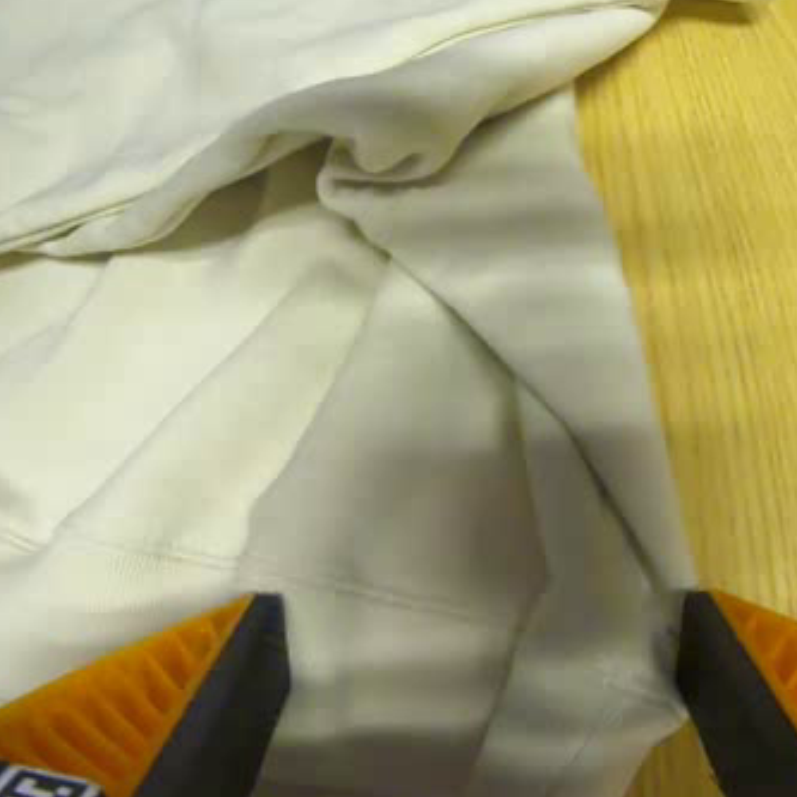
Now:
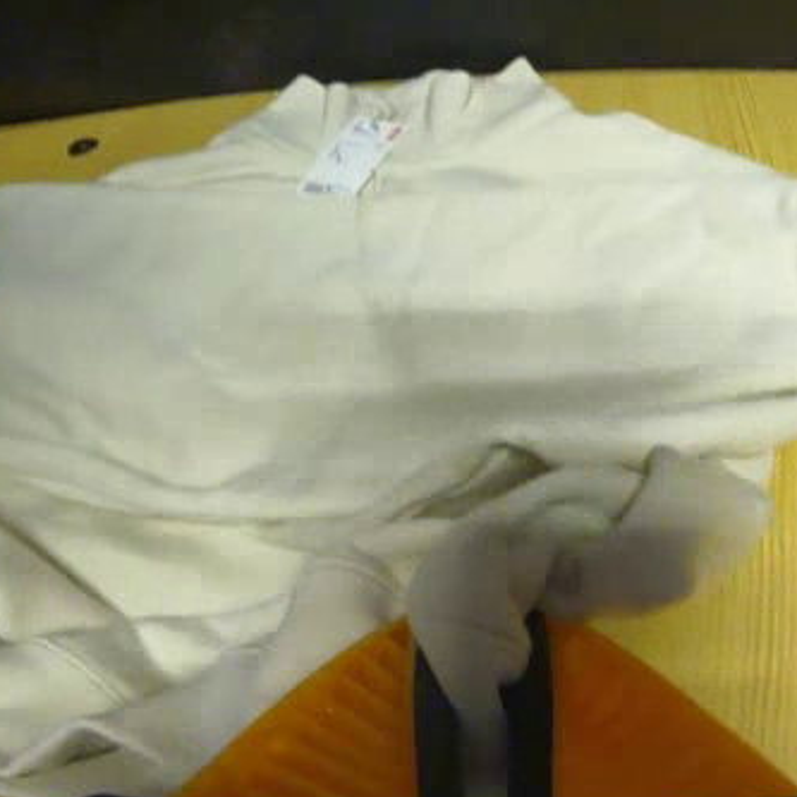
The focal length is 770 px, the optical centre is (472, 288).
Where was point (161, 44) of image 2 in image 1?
out of view
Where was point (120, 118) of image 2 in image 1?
out of view
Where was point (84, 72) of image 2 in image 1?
out of view
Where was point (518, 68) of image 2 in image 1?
out of view
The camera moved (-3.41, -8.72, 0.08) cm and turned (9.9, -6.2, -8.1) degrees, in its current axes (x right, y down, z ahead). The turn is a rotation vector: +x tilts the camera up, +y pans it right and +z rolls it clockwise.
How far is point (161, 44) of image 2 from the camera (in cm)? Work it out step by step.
In image 1: out of view, so can't triangulate
Estimated depth ≈ 45.8 cm
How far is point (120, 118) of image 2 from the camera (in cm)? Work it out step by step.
In image 1: out of view, so can't triangulate
Estimated depth ≈ 50.2 cm
